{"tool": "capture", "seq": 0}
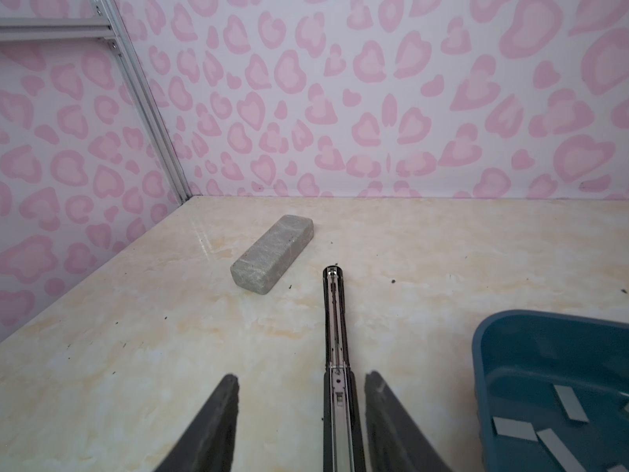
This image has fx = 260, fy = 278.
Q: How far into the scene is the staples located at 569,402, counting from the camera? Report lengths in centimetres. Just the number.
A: 23.2
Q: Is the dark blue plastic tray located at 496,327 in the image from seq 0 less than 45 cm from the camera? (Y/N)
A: Y
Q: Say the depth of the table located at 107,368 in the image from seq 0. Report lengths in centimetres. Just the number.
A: 32.6
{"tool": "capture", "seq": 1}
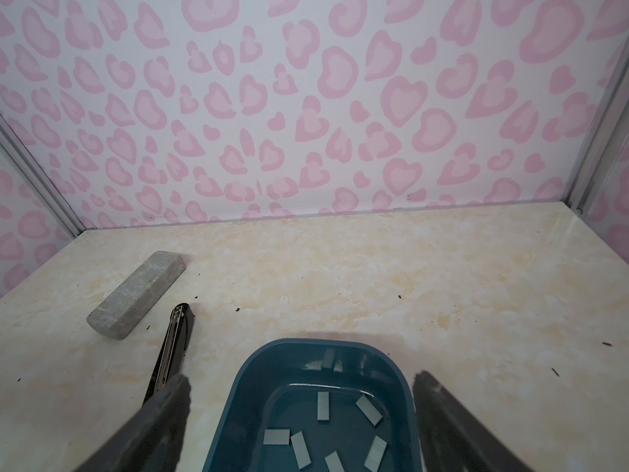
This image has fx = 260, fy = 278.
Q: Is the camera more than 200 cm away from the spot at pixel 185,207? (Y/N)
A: N
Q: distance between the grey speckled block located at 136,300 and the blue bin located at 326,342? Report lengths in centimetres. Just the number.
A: 33.2
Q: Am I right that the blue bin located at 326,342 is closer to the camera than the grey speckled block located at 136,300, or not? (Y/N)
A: Y
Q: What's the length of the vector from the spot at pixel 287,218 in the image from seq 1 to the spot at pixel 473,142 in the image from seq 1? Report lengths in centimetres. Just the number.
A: 37.6
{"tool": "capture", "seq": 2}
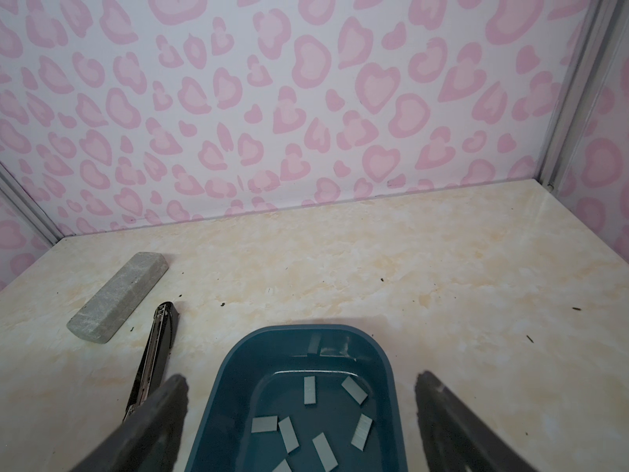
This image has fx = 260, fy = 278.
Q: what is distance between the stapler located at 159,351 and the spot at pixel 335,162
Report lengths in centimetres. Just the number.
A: 43.1
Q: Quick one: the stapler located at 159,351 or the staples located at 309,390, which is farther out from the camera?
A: stapler
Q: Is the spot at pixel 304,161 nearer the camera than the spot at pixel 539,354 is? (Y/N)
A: N
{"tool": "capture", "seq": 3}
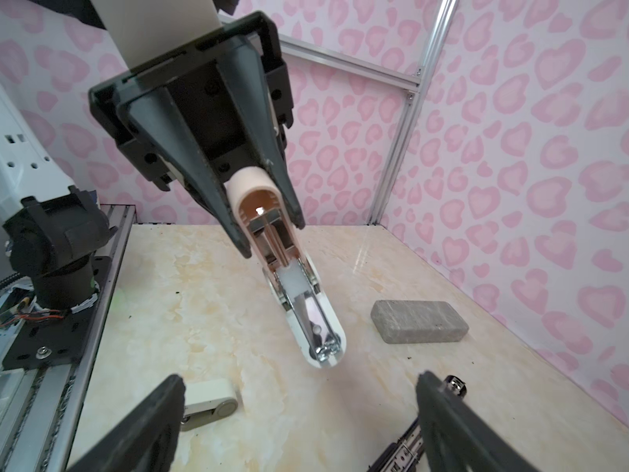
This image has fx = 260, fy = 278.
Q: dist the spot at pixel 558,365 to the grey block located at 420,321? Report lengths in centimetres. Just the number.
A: 29.5
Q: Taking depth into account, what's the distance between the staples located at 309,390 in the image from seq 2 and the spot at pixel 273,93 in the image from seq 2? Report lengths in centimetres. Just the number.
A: 45.1
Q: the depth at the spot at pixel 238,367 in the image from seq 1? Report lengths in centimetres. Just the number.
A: 33.8
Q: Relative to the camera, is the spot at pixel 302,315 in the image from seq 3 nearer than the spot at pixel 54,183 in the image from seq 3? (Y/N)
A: Y
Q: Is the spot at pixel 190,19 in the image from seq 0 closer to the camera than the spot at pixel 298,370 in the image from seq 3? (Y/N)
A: N
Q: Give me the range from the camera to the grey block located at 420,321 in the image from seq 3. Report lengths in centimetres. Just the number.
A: 45.9
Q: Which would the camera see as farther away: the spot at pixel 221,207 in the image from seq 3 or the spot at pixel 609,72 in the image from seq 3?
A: spot at pixel 609,72 in the image from seq 3
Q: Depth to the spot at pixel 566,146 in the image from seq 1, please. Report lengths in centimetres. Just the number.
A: 47.3
